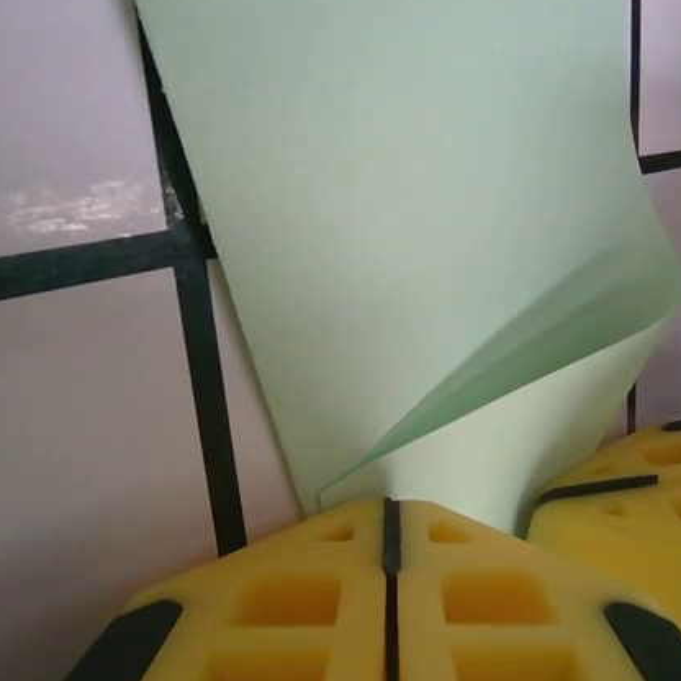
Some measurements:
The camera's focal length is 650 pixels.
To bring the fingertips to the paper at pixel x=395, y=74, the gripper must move 0 cm to the right, 6 cm up and 2 cm forward.
